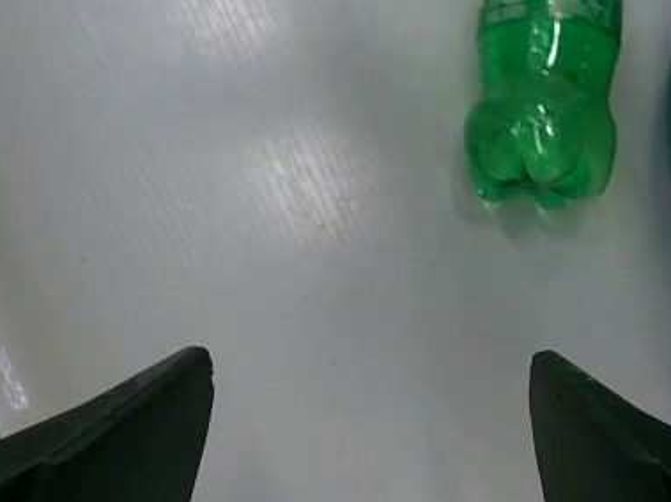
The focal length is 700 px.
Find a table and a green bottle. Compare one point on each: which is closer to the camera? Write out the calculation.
Table: pixel (167, 122), depth ≈ 29.8 cm
Green bottle: pixel (547, 52), depth ≈ 26.1 cm
Comparison: 26.1 < 29.8
Closer to the camera: green bottle
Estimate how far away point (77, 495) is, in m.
0.09
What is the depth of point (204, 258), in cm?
29.6
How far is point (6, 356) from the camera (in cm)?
28.5
